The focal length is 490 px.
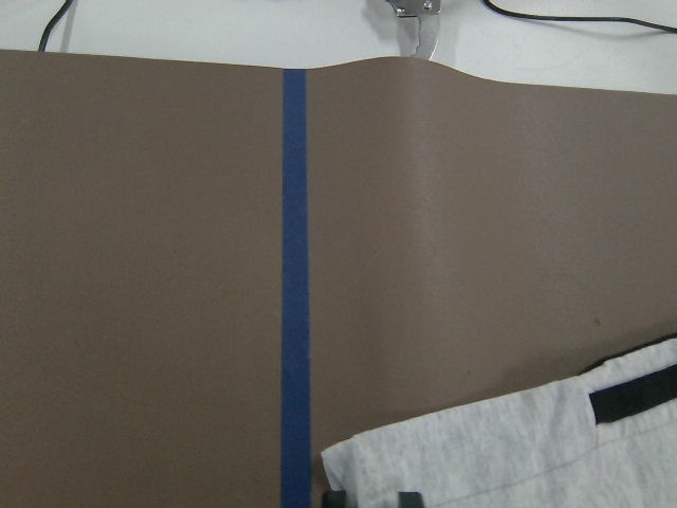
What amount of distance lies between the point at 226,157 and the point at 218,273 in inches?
2.01

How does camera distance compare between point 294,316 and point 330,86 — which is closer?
point 294,316

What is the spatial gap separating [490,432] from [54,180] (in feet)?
0.620

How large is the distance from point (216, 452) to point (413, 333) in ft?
0.267

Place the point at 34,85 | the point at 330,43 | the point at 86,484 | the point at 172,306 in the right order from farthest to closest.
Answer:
the point at 330,43
the point at 34,85
the point at 172,306
the point at 86,484

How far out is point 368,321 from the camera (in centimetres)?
18.7

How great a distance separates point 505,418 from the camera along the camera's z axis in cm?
17.6

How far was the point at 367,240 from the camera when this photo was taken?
0.199 metres

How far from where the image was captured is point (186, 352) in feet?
0.573

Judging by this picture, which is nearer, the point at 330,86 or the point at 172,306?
the point at 172,306

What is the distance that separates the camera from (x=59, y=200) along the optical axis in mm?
189

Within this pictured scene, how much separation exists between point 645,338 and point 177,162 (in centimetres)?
20.4

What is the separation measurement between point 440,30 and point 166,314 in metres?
0.322

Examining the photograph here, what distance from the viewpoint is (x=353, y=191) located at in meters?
0.206

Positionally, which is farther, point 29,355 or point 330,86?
point 330,86

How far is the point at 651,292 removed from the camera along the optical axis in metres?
0.207

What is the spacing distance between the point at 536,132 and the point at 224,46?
0.805 ft

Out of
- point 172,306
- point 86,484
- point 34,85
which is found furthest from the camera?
point 34,85

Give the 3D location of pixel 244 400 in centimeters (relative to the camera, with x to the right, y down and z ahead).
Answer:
(-3.3, 5.0, 17.2)

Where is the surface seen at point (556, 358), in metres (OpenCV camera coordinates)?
(0.085, 0.039, 0.191)

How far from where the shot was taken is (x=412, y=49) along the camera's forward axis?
1.260ft

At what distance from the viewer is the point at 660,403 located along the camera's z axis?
0.191 metres

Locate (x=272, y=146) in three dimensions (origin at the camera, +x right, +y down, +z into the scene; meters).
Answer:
(-0.028, -0.047, 0.209)
